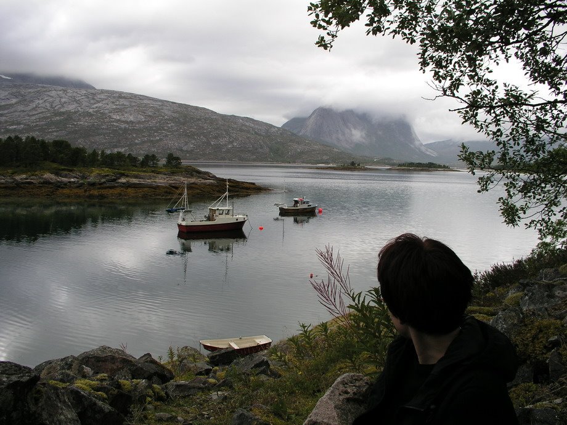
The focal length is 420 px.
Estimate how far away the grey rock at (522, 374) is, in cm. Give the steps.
Edges: (510, 382), (532, 382)
True span ≈ 26.5 cm
Span in the image = 532 - 510 = 22 px
Distance = focal length * true span / span in the image = 420 * 26.5 / 22 = 505.9 cm
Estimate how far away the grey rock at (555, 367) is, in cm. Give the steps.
Edges: (556, 348), (556, 380)
True span ≈ 35.7 cm
Span in the image = 380 - 348 = 32 px
Distance = focal length * true span / span in the image = 420 * 35.7 / 32 = 468.6 cm
